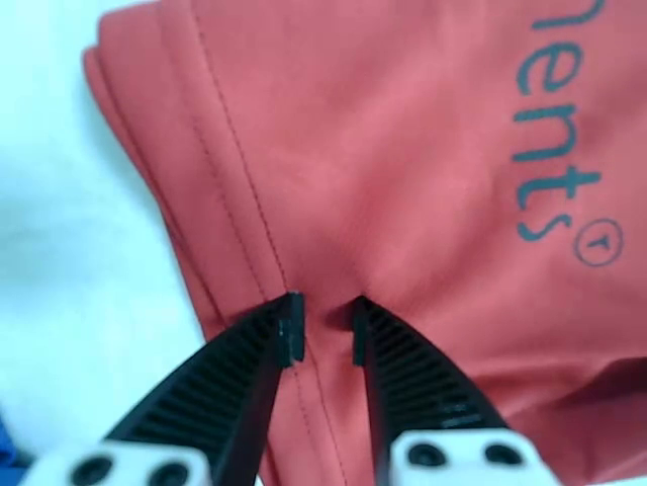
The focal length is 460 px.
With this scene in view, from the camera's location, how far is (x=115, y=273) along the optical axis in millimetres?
112

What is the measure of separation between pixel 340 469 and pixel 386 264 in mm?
72

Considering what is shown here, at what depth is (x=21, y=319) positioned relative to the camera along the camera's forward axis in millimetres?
117

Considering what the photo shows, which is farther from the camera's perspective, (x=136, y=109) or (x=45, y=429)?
(x=45, y=429)

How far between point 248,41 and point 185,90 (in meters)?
0.018

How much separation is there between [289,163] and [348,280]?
36mm

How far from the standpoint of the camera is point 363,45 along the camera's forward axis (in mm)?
103

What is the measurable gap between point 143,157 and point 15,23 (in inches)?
1.34

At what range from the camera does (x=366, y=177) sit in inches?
4.53

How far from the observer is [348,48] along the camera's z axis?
0.338ft

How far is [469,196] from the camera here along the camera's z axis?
122mm

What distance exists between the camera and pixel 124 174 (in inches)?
4.01

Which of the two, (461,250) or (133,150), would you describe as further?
(461,250)

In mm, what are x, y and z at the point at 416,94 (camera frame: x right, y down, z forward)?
(22, -35, 109)

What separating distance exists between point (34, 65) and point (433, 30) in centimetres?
8.5

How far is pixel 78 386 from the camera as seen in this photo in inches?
5.03

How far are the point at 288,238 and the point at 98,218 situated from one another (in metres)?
0.044

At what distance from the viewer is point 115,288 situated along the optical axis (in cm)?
11.4

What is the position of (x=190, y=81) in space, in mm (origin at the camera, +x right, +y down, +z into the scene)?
(-29, -35, 100)

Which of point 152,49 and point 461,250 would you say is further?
point 461,250

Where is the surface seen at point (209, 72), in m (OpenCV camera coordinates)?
(-0.025, -0.037, 0.101)
